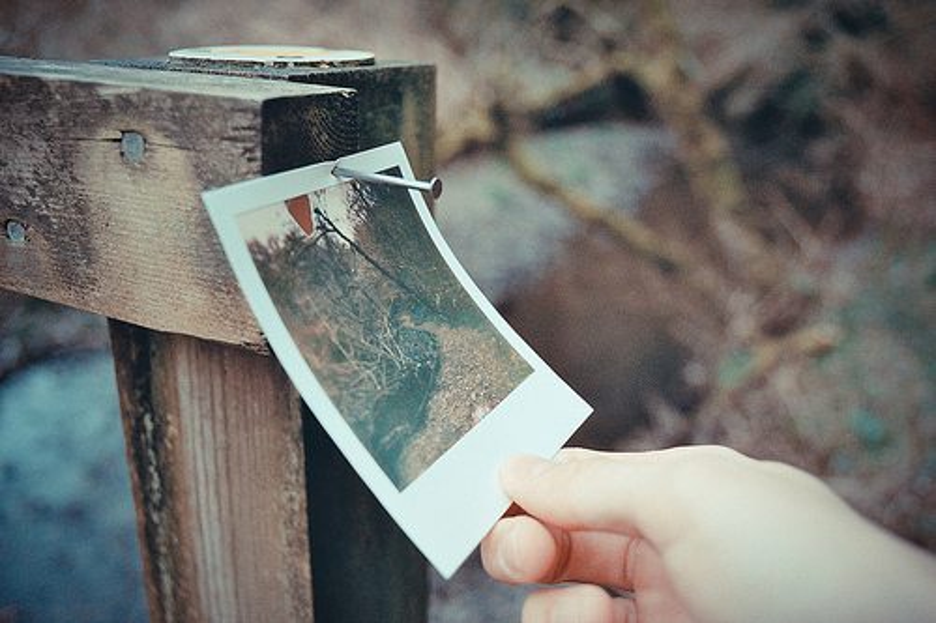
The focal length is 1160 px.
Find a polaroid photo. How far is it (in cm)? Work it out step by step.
Location: (394, 345)
Endpoints: (274, 176), (506, 506)
Apparent span = √((506 − 274)² + (506 − 176)²) = 403 px
Physical span ≈ 9.8 cm
Distance = focal length × physical span ÷ apparent span = 1160 × 9.8 ÷ 403 = 28.2 cm
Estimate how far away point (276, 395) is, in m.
0.296
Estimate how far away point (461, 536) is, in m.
0.274
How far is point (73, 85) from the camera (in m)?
0.273
